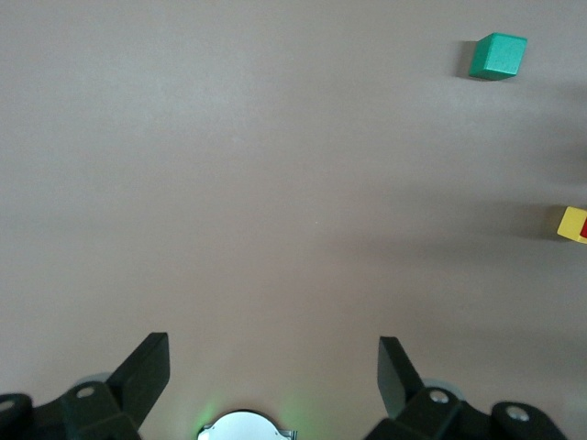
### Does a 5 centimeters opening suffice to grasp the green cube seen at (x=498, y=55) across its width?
No

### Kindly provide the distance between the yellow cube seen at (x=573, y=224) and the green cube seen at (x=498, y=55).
30.2 centimeters

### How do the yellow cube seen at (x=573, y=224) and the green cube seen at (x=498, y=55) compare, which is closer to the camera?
The green cube

